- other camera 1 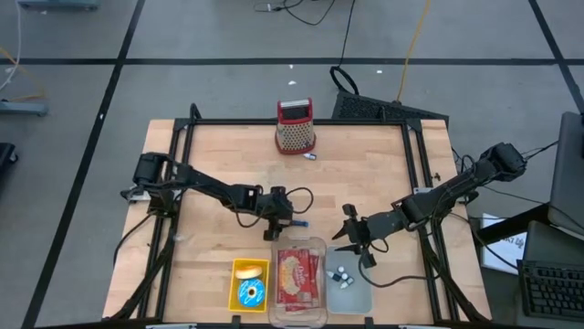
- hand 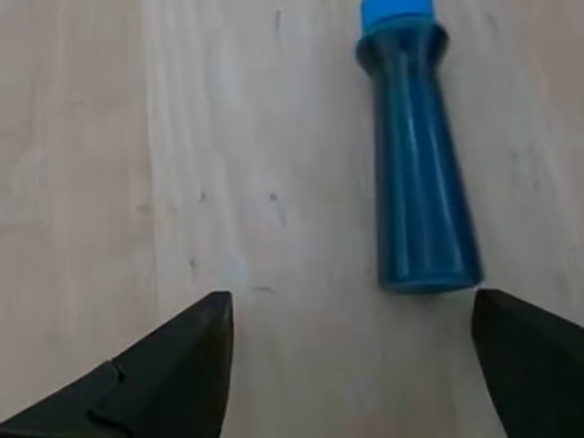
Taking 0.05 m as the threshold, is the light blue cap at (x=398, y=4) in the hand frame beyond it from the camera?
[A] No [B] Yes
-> B
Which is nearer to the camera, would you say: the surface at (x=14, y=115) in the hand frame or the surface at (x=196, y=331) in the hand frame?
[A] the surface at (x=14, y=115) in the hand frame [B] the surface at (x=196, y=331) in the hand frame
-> B
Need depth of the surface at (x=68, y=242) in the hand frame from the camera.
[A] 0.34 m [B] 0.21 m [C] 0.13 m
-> C
